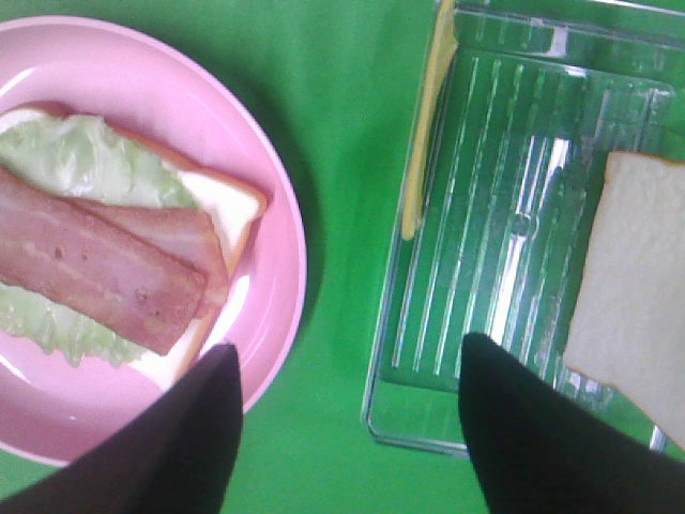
From the end effector fingertips to the plate at pixel (99, 66) it is 8.2 inches.
To reach the tray at pixel (548, 90), the hand has to go right.
To be aimed dead at the tray at pixel (548, 90), I should move in my camera view up.
